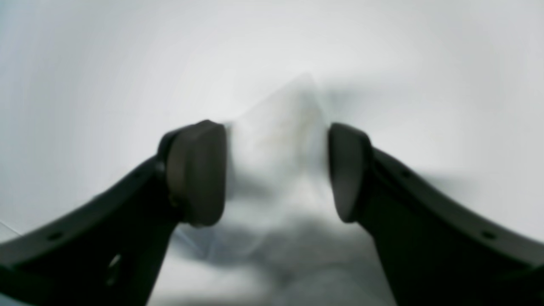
Comparing the surface at (19, 181) with the surface at (92, 213), the nearer to the camera is the surface at (92, 213).
The real-world distance between the surface at (105, 199) and the surface at (92, 213) is approximately 0.6 centimeters.
From the surface at (19, 181) to the surface at (143, 174) it is 14.0 centimeters.
The camera's distance to the surface at (143, 174) comes out to 7.9 centimeters.
From where the picture was taken, the surface at (105, 199) is about 6.7 centimeters away.
